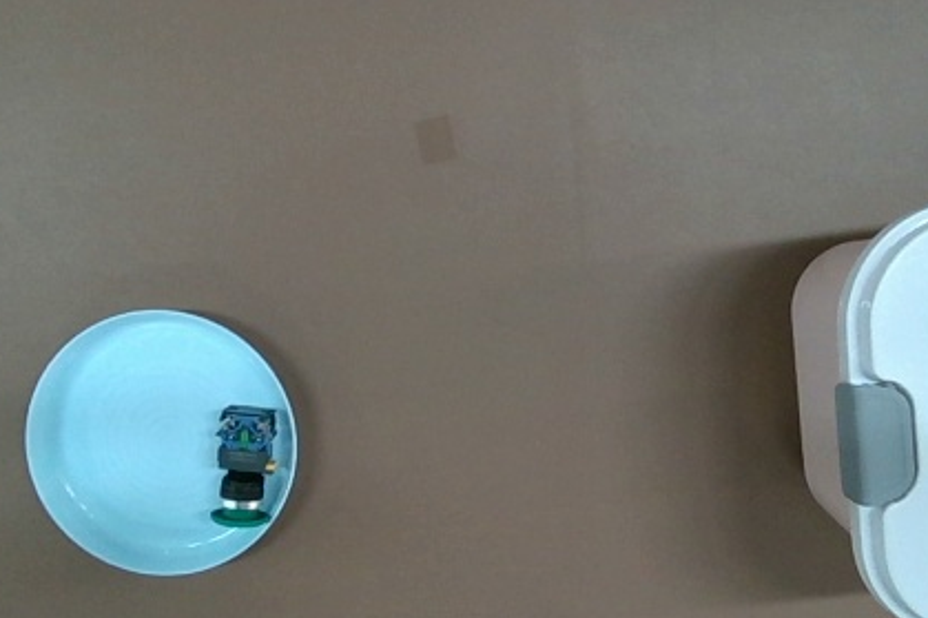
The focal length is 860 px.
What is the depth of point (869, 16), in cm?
57.0
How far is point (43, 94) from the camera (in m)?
0.576
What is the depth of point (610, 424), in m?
0.598
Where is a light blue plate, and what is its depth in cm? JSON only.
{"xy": [129, 399], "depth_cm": 59.5}
